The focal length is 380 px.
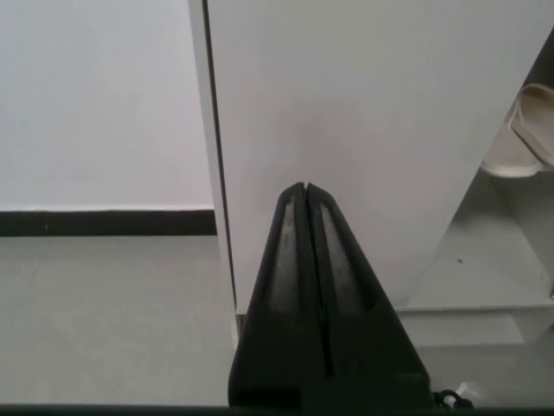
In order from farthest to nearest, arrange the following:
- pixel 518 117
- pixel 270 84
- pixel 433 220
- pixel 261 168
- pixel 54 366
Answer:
pixel 54 366 → pixel 518 117 → pixel 433 220 → pixel 261 168 → pixel 270 84

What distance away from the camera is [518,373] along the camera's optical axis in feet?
2.095

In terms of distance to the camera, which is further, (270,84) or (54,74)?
(54,74)

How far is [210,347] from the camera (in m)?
0.651

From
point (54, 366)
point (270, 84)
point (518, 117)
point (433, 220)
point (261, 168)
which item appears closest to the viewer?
point (270, 84)

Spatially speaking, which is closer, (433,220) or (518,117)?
(433,220)

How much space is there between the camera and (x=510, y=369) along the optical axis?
0.642 m

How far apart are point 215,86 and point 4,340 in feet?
2.148

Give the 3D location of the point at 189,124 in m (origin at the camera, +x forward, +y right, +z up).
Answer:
(0.629, -0.146, 0.140)

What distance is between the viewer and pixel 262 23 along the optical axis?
0.244 m

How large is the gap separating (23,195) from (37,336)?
0.893 feet

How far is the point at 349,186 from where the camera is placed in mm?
355

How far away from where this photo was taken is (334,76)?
0.902 feet

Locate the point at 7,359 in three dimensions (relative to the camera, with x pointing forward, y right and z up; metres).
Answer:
(0.625, -0.457, -0.257)

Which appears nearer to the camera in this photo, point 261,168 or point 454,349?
point 261,168

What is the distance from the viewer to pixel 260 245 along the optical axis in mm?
405

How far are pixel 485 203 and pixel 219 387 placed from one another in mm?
573

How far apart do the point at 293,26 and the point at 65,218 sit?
69.8cm

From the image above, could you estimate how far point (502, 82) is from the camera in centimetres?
28.9

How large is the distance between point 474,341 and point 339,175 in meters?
0.499

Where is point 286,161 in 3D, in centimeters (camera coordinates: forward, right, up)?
(32.7, 0.8, 4.0)

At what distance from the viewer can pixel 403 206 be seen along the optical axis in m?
0.382

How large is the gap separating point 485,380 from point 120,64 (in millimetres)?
773
